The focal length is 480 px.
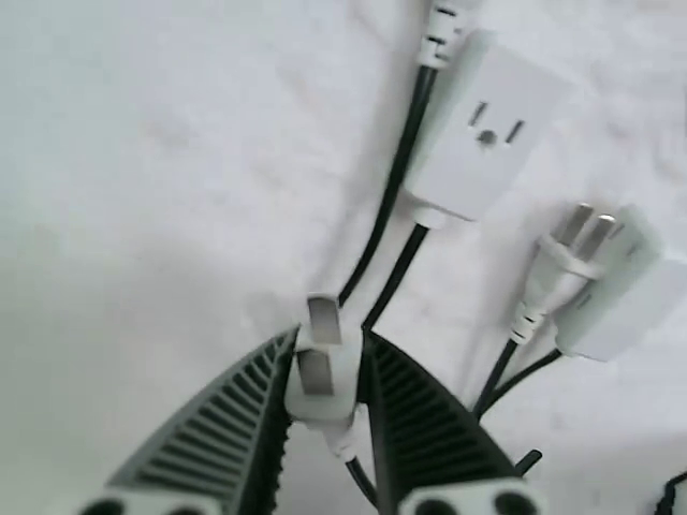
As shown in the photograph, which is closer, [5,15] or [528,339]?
[5,15]

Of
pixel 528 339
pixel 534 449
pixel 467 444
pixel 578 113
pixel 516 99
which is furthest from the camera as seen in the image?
pixel 534 449

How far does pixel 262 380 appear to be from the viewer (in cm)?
10.4

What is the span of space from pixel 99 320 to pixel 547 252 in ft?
0.535

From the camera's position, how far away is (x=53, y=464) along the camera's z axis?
21.1 cm

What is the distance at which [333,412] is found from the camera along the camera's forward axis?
0.347 ft

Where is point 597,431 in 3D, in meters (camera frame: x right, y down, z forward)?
(0.109, 0.075, 0.209)

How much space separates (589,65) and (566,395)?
12.8 cm

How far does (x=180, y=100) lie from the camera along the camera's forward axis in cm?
14.7

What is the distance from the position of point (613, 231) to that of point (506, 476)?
0.388 feet

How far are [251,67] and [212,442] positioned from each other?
0.347 ft

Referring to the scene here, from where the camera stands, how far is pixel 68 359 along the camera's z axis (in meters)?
0.188

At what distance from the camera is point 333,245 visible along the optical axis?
169 mm

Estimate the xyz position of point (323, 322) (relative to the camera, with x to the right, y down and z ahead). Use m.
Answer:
(-0.005, 0.014, 0.108)

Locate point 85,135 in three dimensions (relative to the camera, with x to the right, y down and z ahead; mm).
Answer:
(-81, -38, 151)

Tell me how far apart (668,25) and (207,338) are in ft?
0.600

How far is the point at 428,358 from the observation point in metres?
0.191

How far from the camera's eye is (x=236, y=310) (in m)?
0.180

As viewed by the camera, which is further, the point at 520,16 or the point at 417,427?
the point at 520,16

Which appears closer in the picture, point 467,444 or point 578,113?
point 467,444

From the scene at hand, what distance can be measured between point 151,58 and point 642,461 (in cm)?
25.3

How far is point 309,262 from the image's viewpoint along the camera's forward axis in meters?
0.172

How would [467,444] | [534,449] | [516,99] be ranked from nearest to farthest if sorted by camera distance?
[467,444] < [516,99] < [534,449]
